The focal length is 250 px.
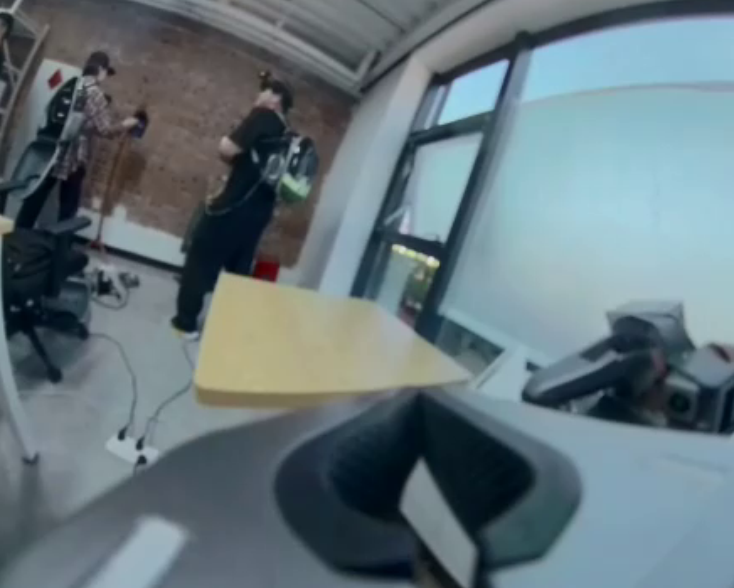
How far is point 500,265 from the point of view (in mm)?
1087

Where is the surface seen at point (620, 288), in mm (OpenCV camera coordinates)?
(861, 10, 615)

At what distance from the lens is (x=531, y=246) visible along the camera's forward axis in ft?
3.139

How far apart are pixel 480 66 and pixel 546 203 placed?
1.397m

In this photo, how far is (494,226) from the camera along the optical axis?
1144 millimetres

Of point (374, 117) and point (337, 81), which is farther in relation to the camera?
point (337, 81)

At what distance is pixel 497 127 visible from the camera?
1.074 m

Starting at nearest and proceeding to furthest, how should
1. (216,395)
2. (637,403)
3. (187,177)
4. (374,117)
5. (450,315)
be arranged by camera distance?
(637,403)
(216,395)
(450,315)
(374,117)
(187,177)

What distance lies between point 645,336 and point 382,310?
956 millimetres

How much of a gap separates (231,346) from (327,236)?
188.6 centimetres

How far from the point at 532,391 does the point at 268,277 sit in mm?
2250

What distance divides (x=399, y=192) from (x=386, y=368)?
68.72 inches

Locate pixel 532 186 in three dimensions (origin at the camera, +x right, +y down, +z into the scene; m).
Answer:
(0.774, -0.504, 0.965)

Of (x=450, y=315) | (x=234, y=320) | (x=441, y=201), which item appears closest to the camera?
(x=234, y=320)

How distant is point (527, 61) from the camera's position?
97.3cm

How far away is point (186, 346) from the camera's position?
1.499 m

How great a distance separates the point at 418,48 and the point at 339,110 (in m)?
1.345

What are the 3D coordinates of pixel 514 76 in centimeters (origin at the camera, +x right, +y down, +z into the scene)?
(81.3, -126.5, 99.3)

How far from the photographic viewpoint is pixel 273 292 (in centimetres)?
86.3

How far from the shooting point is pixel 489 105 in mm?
1290

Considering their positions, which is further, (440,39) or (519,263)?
(440,39)

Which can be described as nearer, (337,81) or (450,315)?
(450,315)

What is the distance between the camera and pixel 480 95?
1.379 meters
